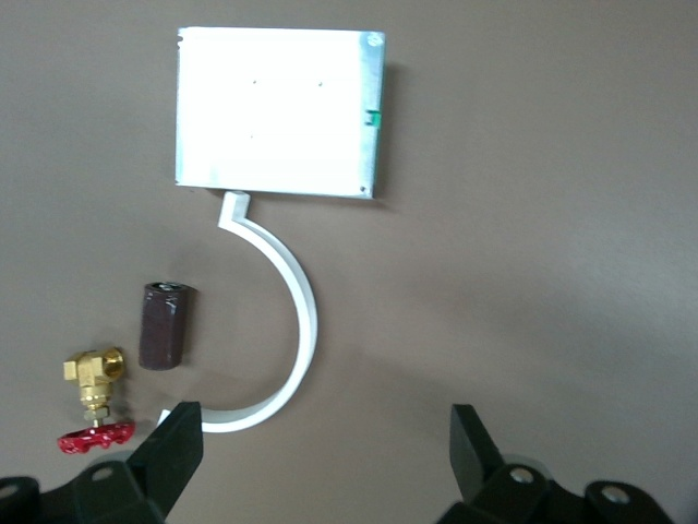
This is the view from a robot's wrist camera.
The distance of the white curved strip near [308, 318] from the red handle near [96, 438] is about 18.3 centimeters.
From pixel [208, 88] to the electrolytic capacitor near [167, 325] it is 16.8 centimeters.
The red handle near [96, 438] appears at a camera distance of 30.9 centimeters.
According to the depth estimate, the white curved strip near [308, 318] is 29.4 centimeters from the camera.
